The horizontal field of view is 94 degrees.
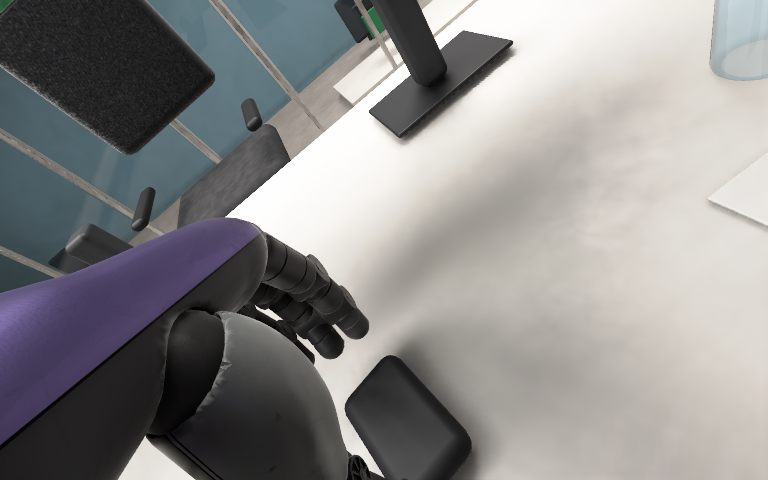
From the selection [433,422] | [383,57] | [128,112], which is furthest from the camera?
[383,57]

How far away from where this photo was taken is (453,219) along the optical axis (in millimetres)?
415

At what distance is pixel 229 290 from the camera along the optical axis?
0.488ft

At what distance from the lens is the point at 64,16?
1149mm

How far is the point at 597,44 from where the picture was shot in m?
0.45

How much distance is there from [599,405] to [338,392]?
0.752 feet

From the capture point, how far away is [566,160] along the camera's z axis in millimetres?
378

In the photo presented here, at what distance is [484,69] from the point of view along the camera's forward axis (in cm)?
55.8

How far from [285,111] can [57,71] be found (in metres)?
2.15

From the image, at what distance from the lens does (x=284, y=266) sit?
233 millimetres

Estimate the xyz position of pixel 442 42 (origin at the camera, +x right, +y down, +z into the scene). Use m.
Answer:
(0.111, -0.376, 0.687)

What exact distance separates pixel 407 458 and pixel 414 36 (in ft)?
1.72

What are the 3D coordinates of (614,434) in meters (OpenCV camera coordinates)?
(0.149, 0.126, 0.234)

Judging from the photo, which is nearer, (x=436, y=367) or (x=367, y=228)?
(x=436, y=367)

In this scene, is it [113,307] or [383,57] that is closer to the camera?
[113,307]

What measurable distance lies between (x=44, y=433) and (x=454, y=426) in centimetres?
25.1

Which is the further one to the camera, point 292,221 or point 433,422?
point 292,221

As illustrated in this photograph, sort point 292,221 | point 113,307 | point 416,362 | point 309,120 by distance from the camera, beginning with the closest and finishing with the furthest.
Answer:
point 113,307 → point 416,362 → point 292,221 → point 309,120

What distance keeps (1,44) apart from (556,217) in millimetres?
1680

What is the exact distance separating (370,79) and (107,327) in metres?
2.59

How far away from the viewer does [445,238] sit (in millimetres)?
405

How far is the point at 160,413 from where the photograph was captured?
4.12 inches

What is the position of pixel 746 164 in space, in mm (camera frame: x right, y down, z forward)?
(285, -59, 284)
